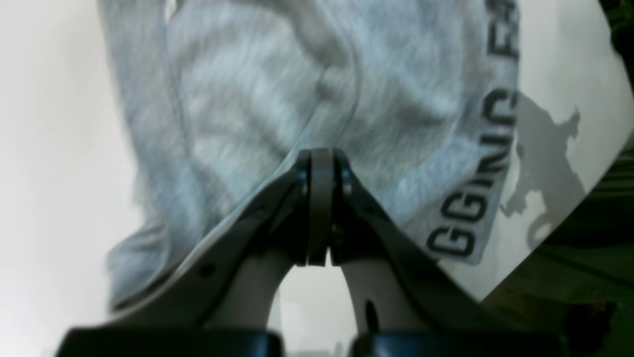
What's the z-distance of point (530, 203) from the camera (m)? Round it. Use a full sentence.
The range from the camera to point (530, 203) is 0.29 metres.
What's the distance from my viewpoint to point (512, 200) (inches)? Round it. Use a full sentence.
Point (512, 200) lies at roughly 11 inches from the camera.
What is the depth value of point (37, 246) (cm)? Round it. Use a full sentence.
In this image, the depth of point (37, 246) is roughly 15 centimetres.
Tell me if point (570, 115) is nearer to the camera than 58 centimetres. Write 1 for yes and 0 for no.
1
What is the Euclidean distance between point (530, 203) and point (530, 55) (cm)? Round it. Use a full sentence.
The real-world distance between point (530, 203) and point (530, 55) is approximately 18 centimetres.
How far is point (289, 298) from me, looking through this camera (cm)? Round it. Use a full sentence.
Point (289, 298) has a depth from the camera of 21 centimetres.
